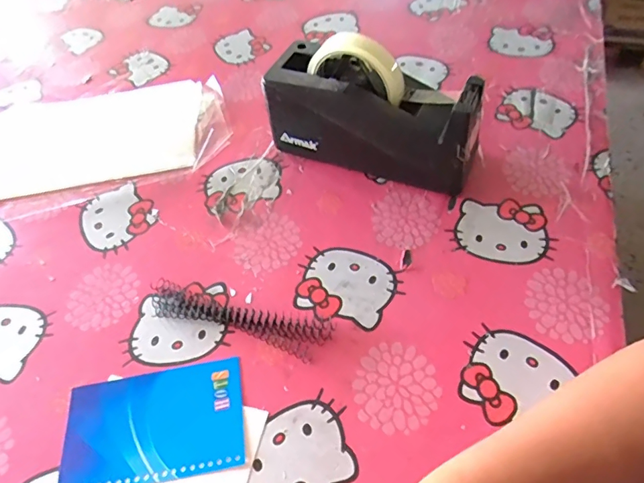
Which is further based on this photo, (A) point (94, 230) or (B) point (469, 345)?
(A) point (94, 230)

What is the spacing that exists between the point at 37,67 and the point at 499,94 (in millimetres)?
631

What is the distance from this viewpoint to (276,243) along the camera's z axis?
0.43m

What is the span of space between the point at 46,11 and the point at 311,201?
2.165 ft

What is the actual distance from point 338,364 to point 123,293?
20.3 centimetres

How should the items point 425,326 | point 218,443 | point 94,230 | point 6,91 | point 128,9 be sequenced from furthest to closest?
1. point 128,9
2. point 6,91
3. point 94,230
4. point 425,326
5. point 218,443

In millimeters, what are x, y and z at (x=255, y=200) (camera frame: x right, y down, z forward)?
(-67, -41, 470)

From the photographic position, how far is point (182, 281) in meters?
0.42

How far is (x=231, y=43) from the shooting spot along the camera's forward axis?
0.66 metres

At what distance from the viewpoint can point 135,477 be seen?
1.048 feet

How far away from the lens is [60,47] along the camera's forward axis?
698mm

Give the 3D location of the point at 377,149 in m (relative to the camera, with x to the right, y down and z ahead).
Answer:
(0.053, -0.088, 0.444)

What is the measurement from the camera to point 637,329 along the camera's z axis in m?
1.40

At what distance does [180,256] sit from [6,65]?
491mm

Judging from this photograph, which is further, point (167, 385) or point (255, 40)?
point (255, 40)

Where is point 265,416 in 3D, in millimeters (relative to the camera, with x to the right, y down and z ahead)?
(-41, 127, 338)

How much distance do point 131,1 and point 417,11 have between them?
475mm

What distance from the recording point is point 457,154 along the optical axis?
0.41 metres

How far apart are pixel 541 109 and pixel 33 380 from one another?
558 millimetres

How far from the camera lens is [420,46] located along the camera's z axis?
62.7cm

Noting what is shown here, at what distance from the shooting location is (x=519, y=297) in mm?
380

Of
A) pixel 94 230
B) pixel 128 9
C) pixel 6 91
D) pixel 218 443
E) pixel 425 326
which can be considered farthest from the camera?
pixel 128 9

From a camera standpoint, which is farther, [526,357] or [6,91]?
[6,91]
